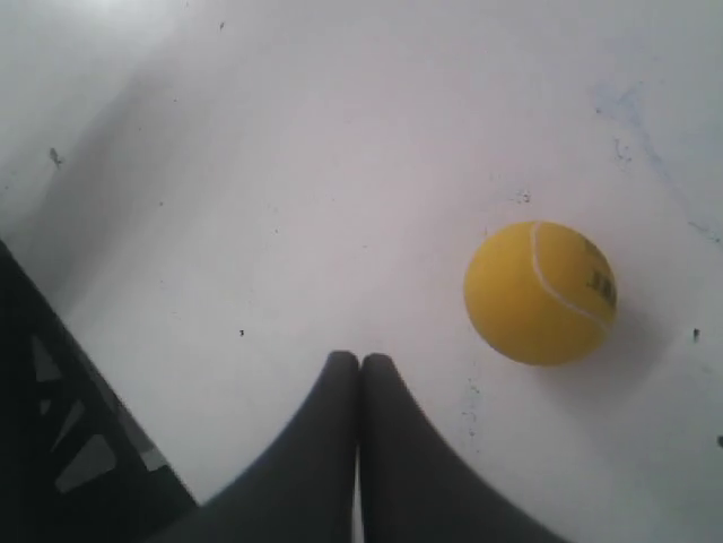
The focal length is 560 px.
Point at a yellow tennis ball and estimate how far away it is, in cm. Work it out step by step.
Pixel: (540, 296)
Opposite edges: (540, 222), (540, 364)
Apparent size = 364 - 222 = 142 px
Actual size: about 5.6 cm
Depth = focal length * actual size / apparent size = 560 * 5.6 / 142 = 22.1 cm
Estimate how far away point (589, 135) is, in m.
0.279
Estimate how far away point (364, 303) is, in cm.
29.1
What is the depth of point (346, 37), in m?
0.347
